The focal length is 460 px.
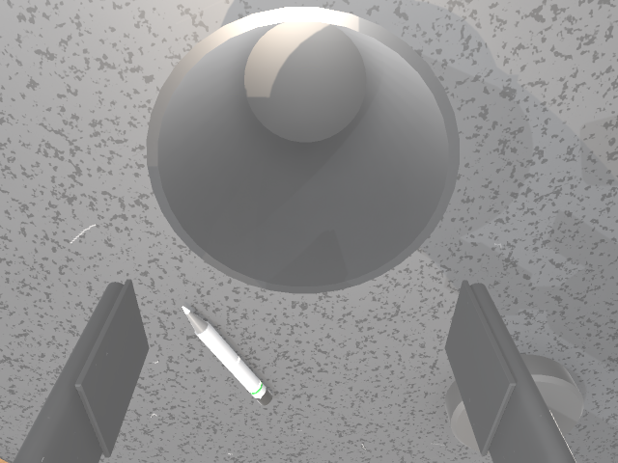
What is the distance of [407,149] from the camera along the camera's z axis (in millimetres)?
156

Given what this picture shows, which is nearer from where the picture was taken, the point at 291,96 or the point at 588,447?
the point at 291,96

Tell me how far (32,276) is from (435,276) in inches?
9.39

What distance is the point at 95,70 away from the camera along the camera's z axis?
20.4 cm

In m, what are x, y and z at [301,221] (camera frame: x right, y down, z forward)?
(-0.003, -0.004, 0.175)

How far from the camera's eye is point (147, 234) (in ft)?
0.831

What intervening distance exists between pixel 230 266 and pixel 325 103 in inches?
3.91

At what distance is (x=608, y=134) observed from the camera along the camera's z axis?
22.1 cm

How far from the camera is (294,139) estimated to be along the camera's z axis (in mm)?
218

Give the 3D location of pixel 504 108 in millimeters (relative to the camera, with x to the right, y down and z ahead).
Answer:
(92, -58, 214)

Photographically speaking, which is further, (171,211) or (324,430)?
(324,430)

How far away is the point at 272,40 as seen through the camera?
0.635ft

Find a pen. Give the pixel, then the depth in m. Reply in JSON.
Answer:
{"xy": [229, 358], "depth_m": 0.295}

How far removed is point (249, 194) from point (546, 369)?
0.786 feet

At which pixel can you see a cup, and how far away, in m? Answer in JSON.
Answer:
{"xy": [302, 149], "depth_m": 0.214}

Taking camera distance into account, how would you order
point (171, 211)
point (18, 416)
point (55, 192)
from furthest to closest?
point (18, 416)
point (55, 192)
point (171, 211)

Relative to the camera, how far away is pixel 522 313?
28.6 centimetres

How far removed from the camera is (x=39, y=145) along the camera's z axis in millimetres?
224
